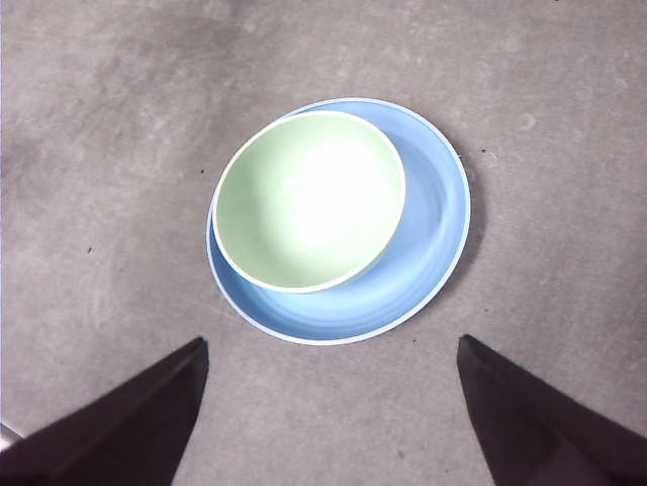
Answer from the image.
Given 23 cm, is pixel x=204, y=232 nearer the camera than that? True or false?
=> false
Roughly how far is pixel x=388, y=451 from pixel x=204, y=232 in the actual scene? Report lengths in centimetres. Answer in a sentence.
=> In the real scene, pixel x=388, y=451 and pixel x=204, y=232 are separated by 22.6 cm, point to point.
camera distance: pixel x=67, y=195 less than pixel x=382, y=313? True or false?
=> false
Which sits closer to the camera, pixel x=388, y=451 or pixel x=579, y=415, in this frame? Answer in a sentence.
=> Checking pixel x=388, y=451 against pixel x=579, y=415, the one with less depth is pixel x=579, y=415.
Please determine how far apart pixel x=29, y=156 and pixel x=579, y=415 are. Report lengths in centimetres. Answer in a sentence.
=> The distance of pixel x=29, y=156 from pixel x=579, y=415 is about 54.8 cm.
